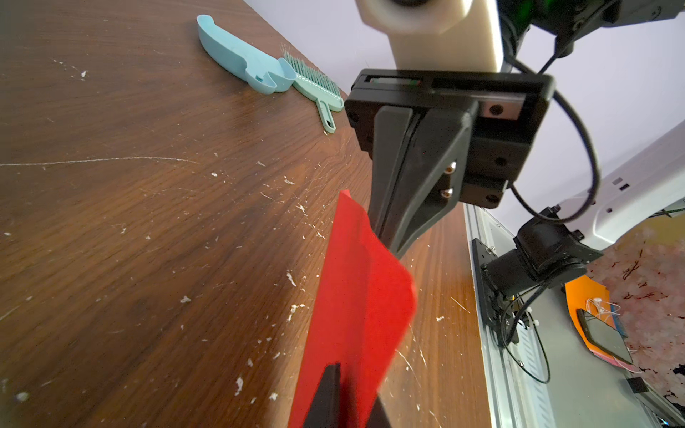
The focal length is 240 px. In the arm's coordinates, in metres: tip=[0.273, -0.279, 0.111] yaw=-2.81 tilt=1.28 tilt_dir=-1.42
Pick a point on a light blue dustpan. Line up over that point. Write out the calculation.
Light blue dustpan: pixel (267, 73)
Going straight down, the gripper lands at: (270, 410)
Offset right in the image ≈ -0.090 m
Offset up in the image ≈ 0.334 m
Image right, in the arm's axes = (cos(yaw), sin(yaw)) = (cos(-2.81), sin(-2.81)) = (-0.946, -0.326)
Image up, in the arm's axes = (-sin(yaw), cos(yaw)) = (0.326, -0.946)
Move = offset right × image right + offset up × image up = -0.090 × (-0.946, -0.326) + 0.334 × (0.326, -0.946) = (0.194, -0.287) m
Goal = tip + move = (0.273, -0.279) + (0.194, -0.287) = (0.467, -0.566) m
Distance to move = √(0.194² + (-0.287)²) = 0.346 m
Lined up before moving (within 0.02 m)? 0.346 ≥ 0.02, so no
